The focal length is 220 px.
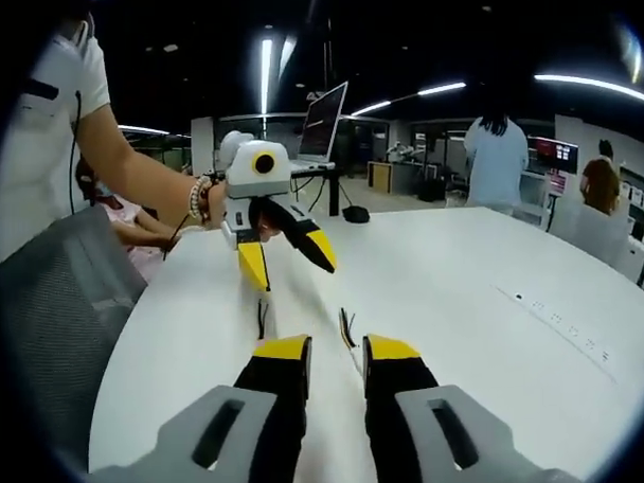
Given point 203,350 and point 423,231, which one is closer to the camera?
point 203,350

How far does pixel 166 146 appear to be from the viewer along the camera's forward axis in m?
4.88

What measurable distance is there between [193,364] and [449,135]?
236.93 inches

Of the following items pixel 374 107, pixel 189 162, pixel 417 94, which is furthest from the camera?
pixel 189 162

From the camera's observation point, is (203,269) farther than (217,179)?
Yes

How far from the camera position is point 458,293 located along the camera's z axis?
0.943ft

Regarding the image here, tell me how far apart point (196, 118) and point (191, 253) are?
21.857 feet

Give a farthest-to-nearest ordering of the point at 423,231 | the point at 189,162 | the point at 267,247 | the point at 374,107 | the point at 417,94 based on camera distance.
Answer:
the point at 189,162 > the point at 374,107 > the point at 417,94 > the point at 423,231 > the point at 267,247

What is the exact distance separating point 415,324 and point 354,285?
0.11m

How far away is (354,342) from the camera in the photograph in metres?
0.22

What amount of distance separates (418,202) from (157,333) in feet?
15.21

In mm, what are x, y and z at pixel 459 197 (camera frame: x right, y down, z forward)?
(3122, -1007, 4370)

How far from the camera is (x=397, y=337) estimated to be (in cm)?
22.6

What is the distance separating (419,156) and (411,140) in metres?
0.80

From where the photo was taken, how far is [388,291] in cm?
30.9

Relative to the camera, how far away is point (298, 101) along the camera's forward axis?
16.321 feet

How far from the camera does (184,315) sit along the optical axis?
0.25m

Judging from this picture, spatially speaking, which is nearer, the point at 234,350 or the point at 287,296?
the point at 234,350

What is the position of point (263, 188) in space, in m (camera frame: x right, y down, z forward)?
(-0.071, -0.064, 0.257)

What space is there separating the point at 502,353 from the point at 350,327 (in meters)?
0.19

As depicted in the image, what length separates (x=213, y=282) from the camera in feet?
1.09

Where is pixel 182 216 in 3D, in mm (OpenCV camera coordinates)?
(-216, -38, 298)

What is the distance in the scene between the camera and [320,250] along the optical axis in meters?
0.21
